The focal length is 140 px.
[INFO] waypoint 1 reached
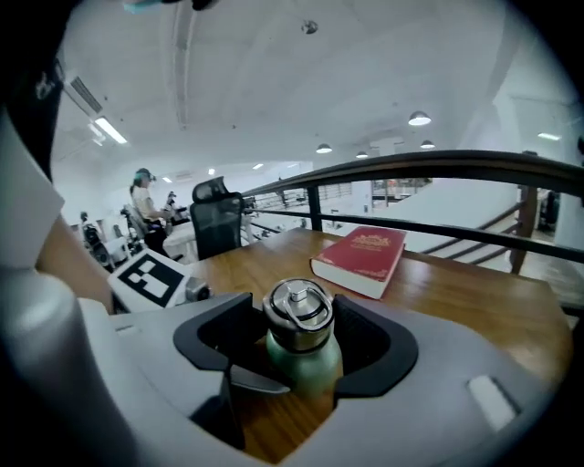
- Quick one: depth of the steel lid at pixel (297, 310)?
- ~0.08 meters
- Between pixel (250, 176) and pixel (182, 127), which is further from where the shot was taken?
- Pixel (250, 176)
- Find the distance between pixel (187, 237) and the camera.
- ~1.06 meters
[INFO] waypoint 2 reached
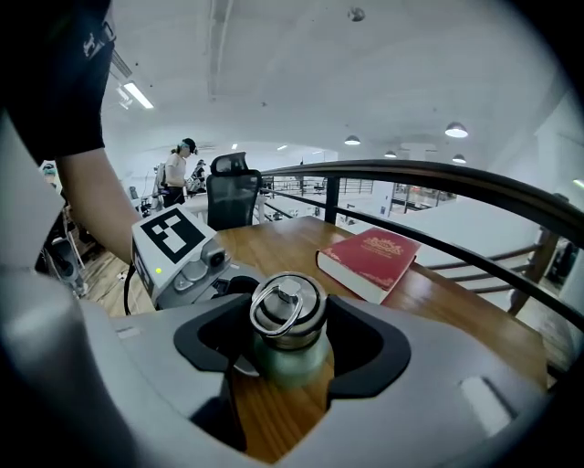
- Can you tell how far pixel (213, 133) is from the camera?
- ~3.29 meters
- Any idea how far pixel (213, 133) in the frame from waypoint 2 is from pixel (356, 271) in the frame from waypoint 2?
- ~4.89 meters
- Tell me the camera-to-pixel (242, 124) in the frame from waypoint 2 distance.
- ~3.33 meters
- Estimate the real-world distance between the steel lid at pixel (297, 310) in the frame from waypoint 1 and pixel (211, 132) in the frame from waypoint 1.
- ~4.58 meters
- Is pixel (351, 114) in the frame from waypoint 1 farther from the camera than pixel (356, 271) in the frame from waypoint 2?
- Yes
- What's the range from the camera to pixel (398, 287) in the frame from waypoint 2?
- ~0.24 meters
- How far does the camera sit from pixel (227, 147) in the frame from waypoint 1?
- ~3.57 meters
